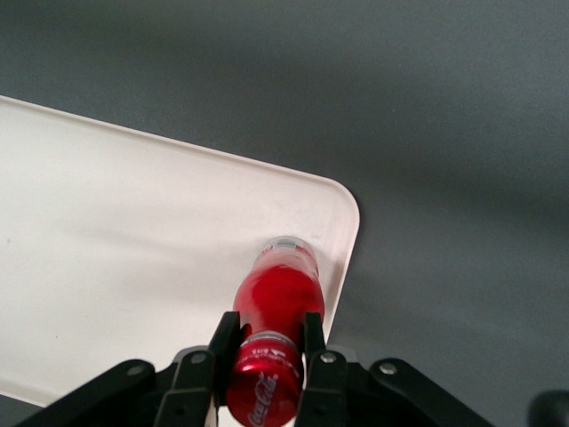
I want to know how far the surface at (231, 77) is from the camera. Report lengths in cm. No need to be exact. 28 cm.
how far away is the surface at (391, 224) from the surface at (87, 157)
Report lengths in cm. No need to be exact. 27 cm.
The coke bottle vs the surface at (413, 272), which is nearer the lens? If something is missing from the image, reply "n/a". The coke bottle.
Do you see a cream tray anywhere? Yes.
